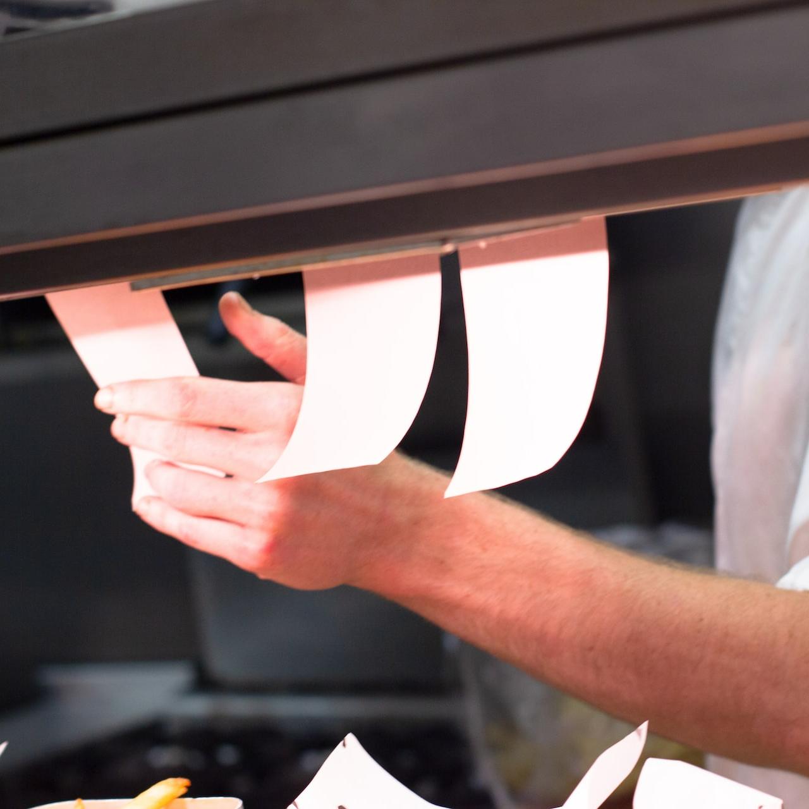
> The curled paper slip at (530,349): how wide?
7.1 cm.
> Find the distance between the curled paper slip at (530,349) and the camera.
68.4 cm.
